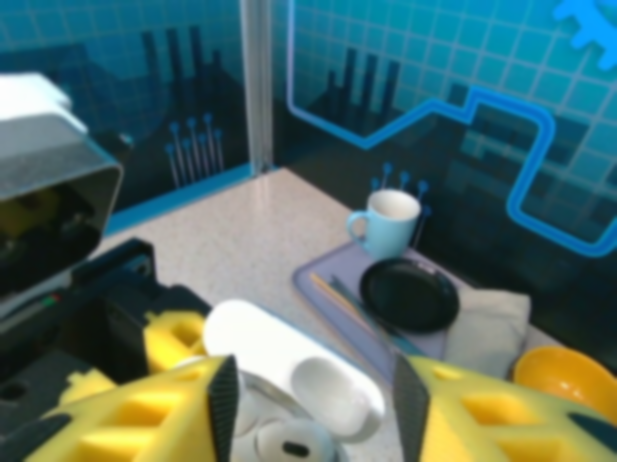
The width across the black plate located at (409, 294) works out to 149 millimeters.
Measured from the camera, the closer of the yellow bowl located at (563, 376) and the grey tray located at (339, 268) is the yellow bowl.
